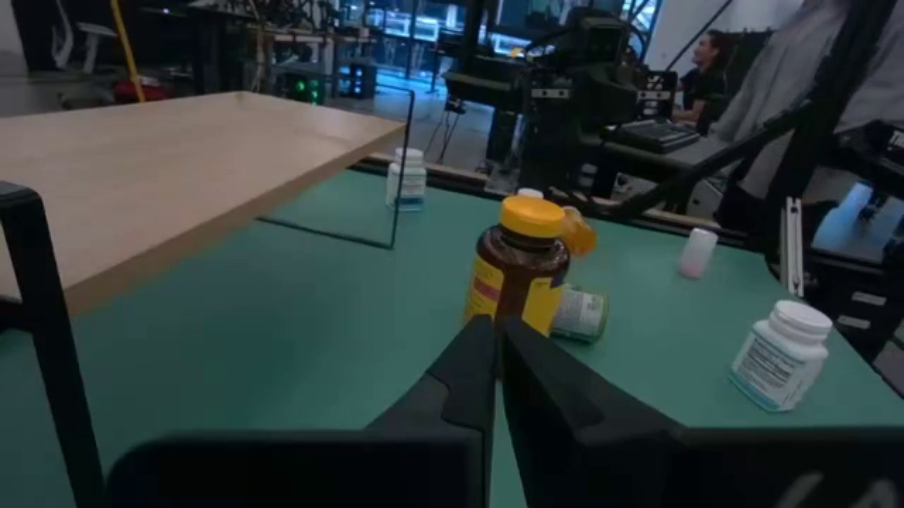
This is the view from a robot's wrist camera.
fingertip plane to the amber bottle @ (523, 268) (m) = 0.20
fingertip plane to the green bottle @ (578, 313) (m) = 0.26
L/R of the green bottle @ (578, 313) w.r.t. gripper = right
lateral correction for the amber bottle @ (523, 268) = right
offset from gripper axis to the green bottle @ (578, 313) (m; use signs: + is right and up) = [0.10, -0.13]
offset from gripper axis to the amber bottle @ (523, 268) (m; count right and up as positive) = [0.04, -0.06]
